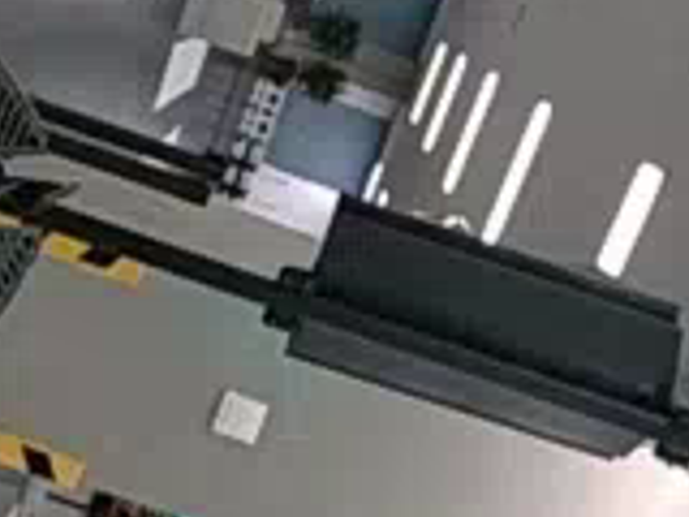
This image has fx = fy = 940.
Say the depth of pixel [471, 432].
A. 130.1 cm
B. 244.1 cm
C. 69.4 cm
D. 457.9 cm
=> B. 244.1 cm
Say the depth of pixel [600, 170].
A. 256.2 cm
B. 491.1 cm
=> B. 491.1 cm
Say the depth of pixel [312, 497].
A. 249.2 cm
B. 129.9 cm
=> A. 249.2 cm
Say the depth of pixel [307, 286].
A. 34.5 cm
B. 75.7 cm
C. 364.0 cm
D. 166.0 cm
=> D. 166.0 cm
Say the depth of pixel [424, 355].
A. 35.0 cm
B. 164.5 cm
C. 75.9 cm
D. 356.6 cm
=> B. 164.5 cm
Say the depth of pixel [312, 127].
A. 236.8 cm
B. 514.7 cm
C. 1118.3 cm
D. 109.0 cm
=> C. 1118.3 cm
